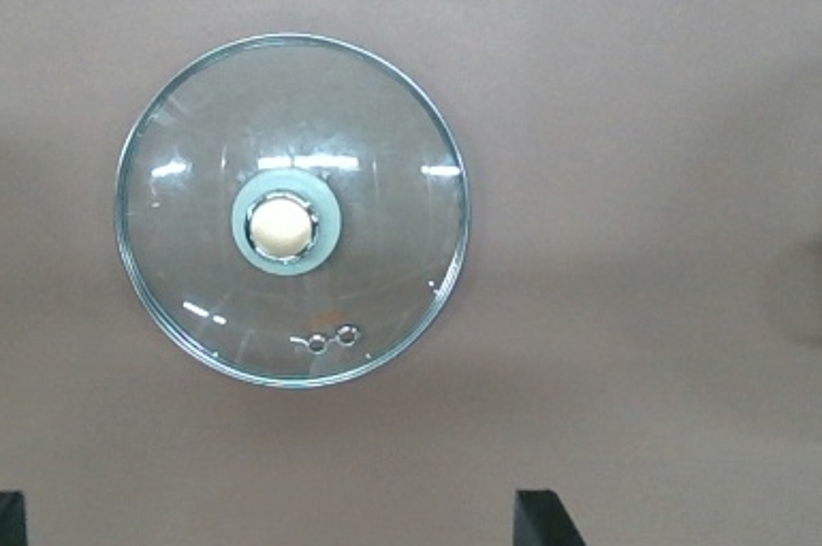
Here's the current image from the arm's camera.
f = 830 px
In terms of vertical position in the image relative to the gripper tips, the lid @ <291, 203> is further up.
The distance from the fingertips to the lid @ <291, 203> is 345 mm.
